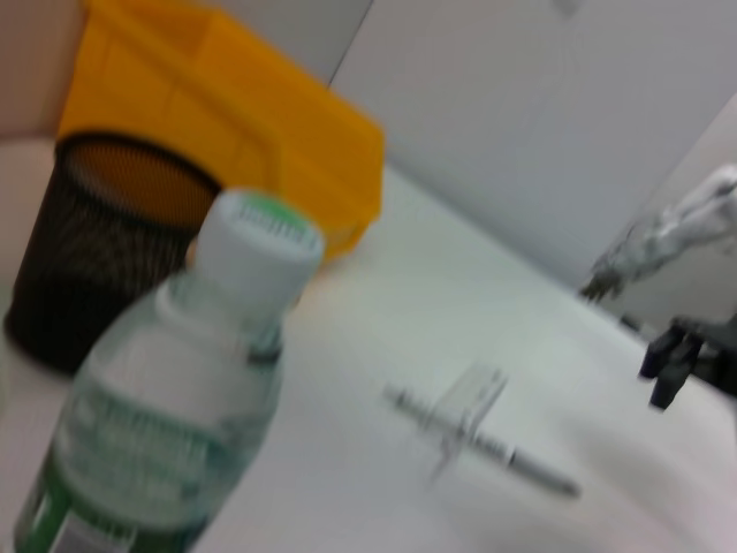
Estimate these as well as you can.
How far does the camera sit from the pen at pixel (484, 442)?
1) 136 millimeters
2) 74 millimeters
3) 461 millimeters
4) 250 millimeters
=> 3
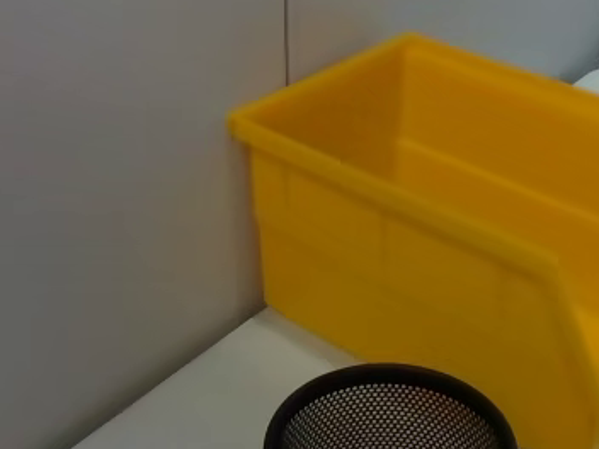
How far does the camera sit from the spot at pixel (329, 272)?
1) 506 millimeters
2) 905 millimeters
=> 1
